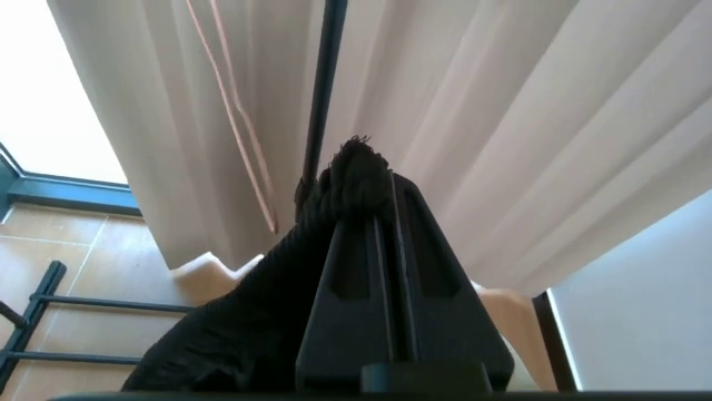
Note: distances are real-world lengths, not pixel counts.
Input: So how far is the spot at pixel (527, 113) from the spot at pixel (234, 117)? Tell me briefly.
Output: 23.3 inches
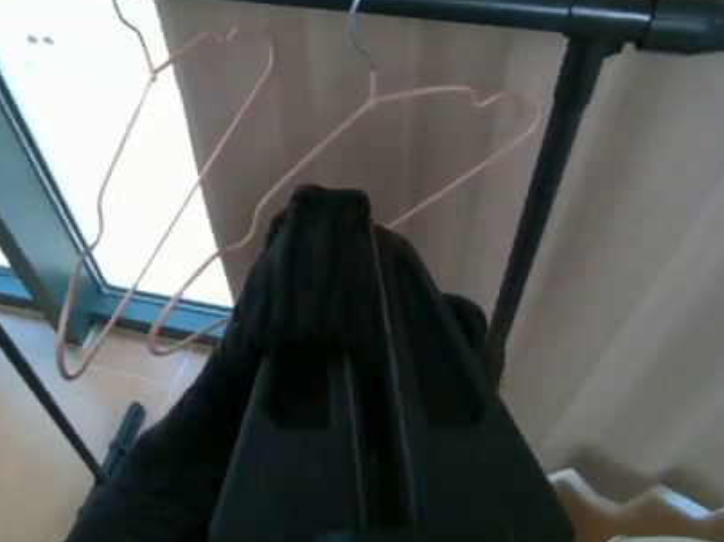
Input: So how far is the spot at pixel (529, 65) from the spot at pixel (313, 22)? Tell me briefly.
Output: 9.0 inches
